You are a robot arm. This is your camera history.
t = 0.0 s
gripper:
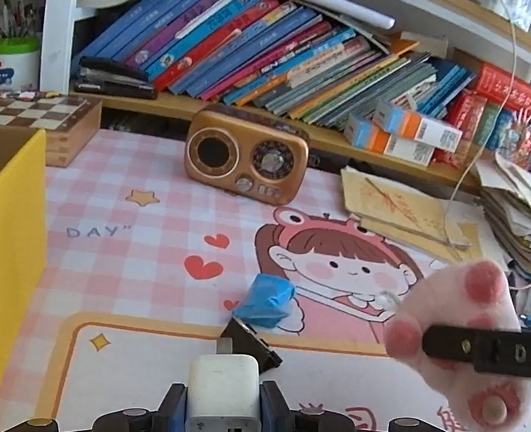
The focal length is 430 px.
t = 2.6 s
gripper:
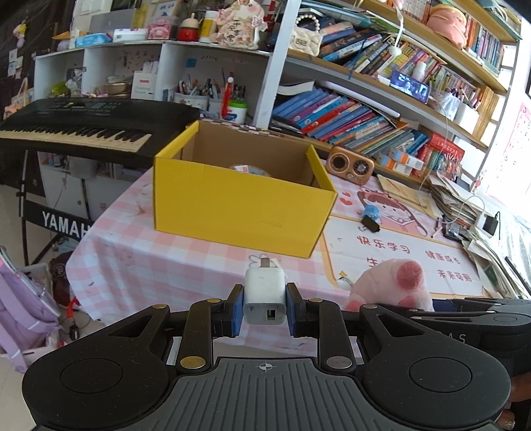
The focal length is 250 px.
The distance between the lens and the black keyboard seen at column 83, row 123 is 59cm.
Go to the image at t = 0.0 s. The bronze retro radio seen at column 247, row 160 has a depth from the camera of 48cm.
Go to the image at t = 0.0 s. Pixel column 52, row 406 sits 21cm from the camera.
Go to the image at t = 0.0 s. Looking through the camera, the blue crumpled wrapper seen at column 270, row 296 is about 32cm away.
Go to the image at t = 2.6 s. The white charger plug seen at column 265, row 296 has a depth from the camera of 13cm.
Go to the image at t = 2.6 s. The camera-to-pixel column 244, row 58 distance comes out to 89cm.
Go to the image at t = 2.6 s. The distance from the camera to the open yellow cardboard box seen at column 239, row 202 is 31cm.
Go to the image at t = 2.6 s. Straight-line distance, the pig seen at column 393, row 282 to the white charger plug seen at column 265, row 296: 12cm.
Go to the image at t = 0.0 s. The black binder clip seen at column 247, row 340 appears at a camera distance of 29cm.
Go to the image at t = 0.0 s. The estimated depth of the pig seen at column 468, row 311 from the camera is 21cm.
